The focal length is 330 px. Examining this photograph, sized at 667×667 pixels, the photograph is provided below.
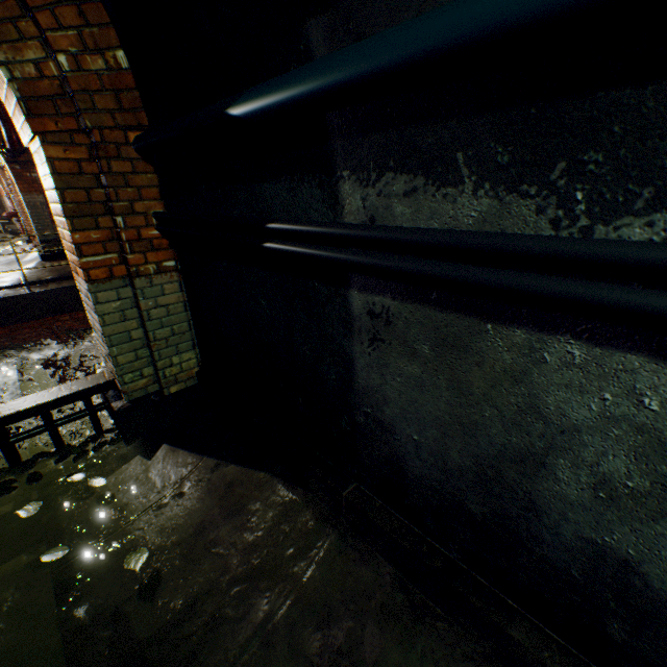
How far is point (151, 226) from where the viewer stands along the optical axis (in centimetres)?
263

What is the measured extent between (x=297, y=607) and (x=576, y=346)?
1826 mm

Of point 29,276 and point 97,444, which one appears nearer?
point 97,444

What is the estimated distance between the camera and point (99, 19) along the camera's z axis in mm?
2096

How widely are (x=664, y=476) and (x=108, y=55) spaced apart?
3442mm

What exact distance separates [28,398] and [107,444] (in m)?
0.74

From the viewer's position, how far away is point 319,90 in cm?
109

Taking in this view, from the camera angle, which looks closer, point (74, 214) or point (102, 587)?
point (102, 587)

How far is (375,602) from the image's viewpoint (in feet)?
5.32

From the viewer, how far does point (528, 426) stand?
1.09m

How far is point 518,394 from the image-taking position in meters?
1.08

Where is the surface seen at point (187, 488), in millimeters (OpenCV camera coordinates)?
(-1101, 1164, 2508)

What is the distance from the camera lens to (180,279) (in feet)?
9.51

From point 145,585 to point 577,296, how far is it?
8.61ft

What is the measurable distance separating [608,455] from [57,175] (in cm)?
332

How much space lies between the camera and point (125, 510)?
2463 millimetres

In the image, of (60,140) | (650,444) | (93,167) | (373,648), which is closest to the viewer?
(650,444)

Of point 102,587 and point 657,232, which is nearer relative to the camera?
point 657,232

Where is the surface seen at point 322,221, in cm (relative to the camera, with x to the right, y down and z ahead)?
(-5, -50, 148)

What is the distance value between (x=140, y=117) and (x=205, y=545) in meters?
2.96

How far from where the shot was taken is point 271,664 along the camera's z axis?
1597 mm

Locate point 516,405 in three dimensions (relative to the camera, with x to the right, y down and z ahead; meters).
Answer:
(0.60, 0.24, 1.10)

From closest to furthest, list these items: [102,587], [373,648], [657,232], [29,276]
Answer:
[657,232] < [373,648] < [102,587] < [29,276]
